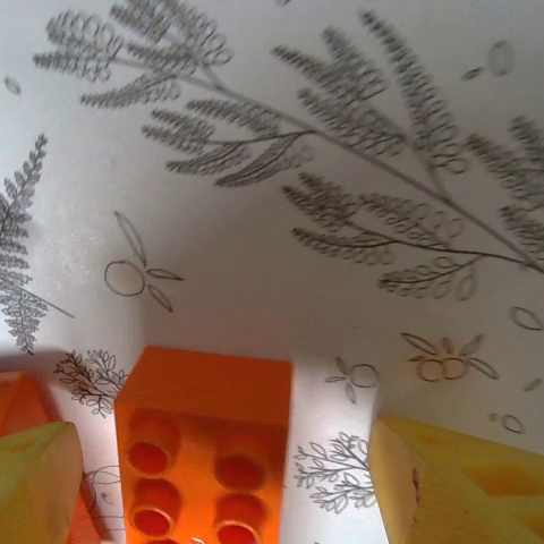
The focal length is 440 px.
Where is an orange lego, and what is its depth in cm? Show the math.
Pixel: (202, 418)
Edges: (118, 443), (285, 454)
Size in the image = √((285 − 118)² + (454 − 443)²) = 167 px
Physical size ≈ 3.0 cm
Depth = focal length × physical size ÷ size in the image = 440 × 3.0 ÷ 167 = 7.9 cm
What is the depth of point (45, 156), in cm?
8.3
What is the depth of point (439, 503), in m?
0.065
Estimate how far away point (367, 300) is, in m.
0.083
